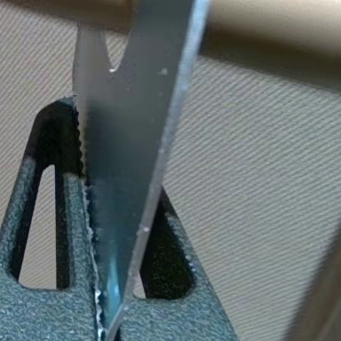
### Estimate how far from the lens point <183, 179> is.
Depth: 0.187 metres.

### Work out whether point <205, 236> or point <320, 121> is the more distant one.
Point <205, 236>, by depth.

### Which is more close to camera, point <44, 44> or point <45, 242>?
Point <44, 44> is in front.

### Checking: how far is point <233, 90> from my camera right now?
About 0.164 metres from the camera.

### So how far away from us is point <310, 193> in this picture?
Estimated at 0.174 metres.

